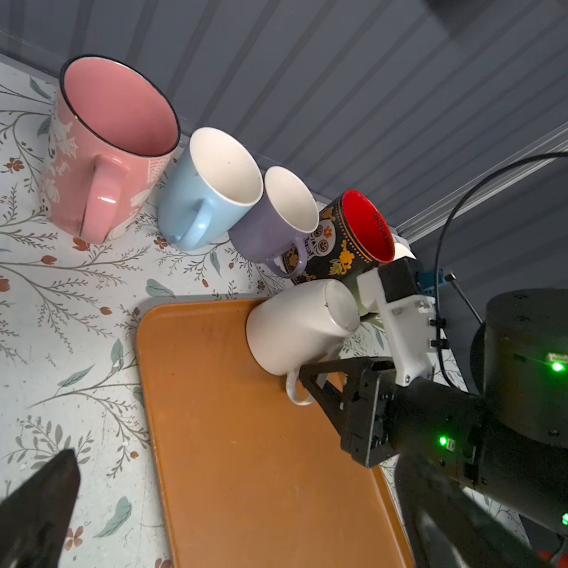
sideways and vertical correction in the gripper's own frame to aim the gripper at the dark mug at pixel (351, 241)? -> Right 5.5 inches and down 1.6 inches.
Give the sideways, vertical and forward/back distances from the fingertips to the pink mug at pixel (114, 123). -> Left 4.0 inches, up 3.2 inches and forward 9.6 inches.
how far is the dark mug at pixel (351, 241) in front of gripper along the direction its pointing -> About 11.7 inches.
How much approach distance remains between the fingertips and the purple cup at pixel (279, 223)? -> About 11.2 inches.
